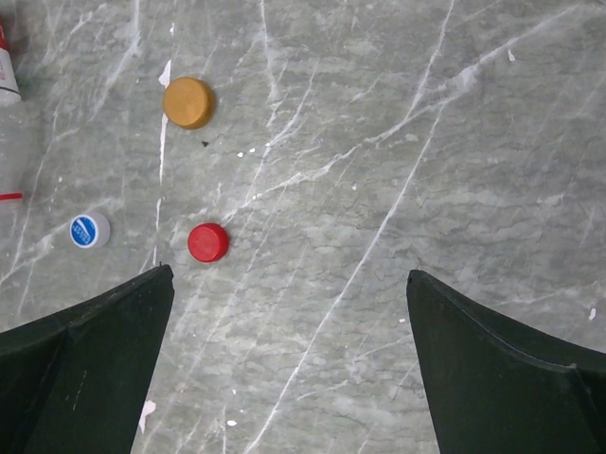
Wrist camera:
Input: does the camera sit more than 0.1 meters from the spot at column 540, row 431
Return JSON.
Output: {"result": false}
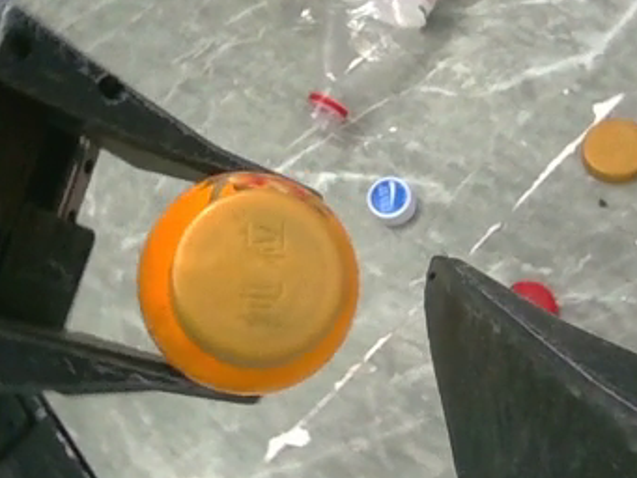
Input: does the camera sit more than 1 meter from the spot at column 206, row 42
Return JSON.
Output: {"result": false}
